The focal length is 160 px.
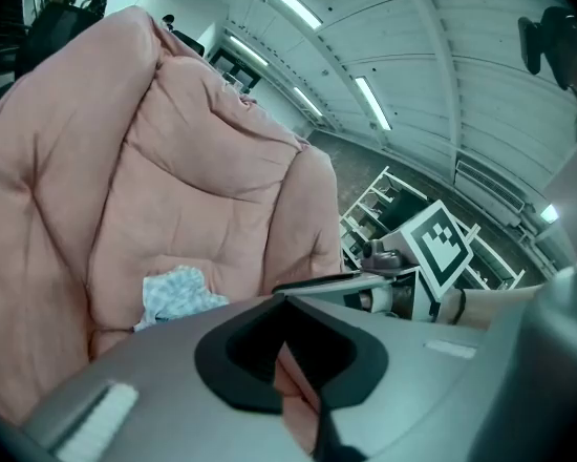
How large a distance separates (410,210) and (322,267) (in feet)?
9.667

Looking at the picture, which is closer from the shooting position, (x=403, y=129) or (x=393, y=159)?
(x=403, y=129)

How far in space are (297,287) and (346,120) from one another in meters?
5.271

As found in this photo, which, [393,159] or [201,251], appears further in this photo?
[393,159]

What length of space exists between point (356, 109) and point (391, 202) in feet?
8.164

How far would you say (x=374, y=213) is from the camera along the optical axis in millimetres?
2930

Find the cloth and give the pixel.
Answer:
(174, 294)

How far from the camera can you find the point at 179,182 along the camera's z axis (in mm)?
247

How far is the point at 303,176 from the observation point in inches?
16.27

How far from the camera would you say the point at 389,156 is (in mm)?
3396

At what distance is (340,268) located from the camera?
1.371 feet

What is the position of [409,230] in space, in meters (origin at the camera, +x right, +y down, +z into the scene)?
(0.103, 0.001, 0.117)

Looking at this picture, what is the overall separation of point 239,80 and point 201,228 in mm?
6031

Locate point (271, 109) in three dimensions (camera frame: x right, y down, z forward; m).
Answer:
(-0.531, -3.818, 4.170)

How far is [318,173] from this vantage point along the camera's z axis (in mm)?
425

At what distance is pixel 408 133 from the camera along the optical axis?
254.1cm

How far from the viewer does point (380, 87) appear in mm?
1973

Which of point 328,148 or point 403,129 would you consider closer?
point 403,129
